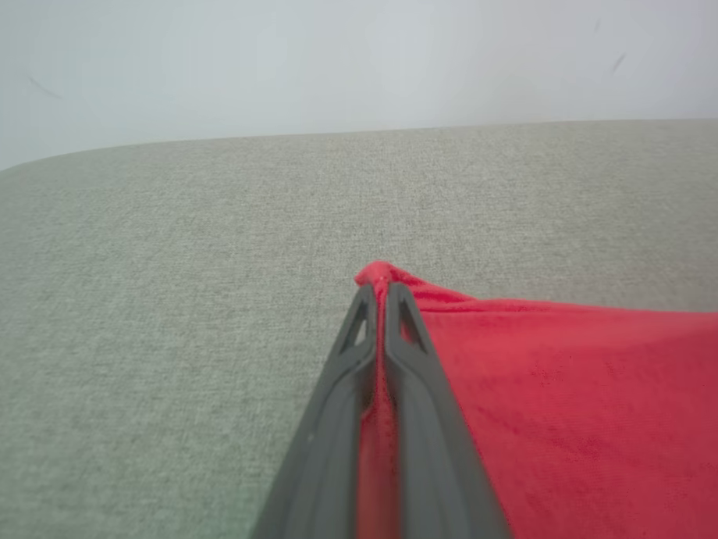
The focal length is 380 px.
Q: How far are the spot at (328, 290) and the pale plain wall located at (376, 50) from each other? Give it in centimetres. Return JSON.
A: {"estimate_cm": 30.5}
Q: If I'm looking through this camera, how far away is the pale plain wall located at (376, 50)? Give it in centimetres. Return JSON.
A: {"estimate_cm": 36.2}
Q: Guess how far the spot at (494, 371) is from the lens. Give it in centimetres. Return JSON.
A: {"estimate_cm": 11.4}
Q: Figure out the depth difference between the spot at (58, 39) and the closer spot at (328, 290)
Give it in centimetres. Return JSON.
A: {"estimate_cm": 20.3}
Q: Which one is deeper in the image, the spot at (566, 169) or the spot at (442, 83)? Return JSON.
A: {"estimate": "spot at (442, 83)"}
Q: Tell me the distance between the camera and the spot at (560, 70). Give it in centimetres. Return JSON.
A: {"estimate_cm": 37.0}
